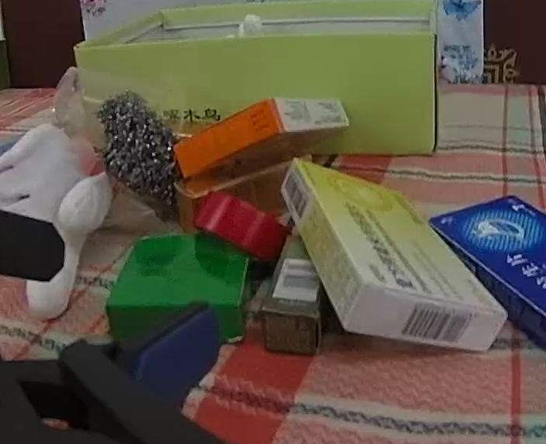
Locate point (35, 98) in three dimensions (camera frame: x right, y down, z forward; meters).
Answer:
(-0.303, -0.144, 0.666)

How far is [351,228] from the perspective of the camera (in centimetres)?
22.8

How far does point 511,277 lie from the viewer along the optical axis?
0.22m

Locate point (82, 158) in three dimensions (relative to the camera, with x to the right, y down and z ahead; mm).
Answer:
(-114, -35, 329)

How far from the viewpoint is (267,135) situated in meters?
0.28

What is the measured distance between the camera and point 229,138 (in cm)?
29.3

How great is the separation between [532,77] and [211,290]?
436mm

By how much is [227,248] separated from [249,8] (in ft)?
1.06

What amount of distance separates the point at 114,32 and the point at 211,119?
13.7 cm

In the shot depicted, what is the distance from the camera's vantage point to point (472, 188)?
337 millimetres

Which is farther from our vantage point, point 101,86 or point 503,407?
point 101,86

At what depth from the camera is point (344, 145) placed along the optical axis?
0.39 m

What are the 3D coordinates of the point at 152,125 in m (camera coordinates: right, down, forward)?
(-0.068, -0.052, 0.314)

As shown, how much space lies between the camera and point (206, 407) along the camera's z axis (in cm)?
20.1

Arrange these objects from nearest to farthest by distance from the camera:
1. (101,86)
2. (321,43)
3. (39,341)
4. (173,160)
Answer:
(39,341) < (173,160) < (321,43) < (101,86)

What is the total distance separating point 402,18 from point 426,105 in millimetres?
155

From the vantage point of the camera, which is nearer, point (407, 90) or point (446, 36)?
point (407, 90)

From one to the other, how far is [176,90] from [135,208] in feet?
0.41

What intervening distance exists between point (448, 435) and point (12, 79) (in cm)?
77.0

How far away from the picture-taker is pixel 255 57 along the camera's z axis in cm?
37.7

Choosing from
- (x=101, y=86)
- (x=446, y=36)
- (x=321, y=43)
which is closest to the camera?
(x=321, y=43)

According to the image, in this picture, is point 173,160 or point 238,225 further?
point 173,160

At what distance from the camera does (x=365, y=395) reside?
198mm
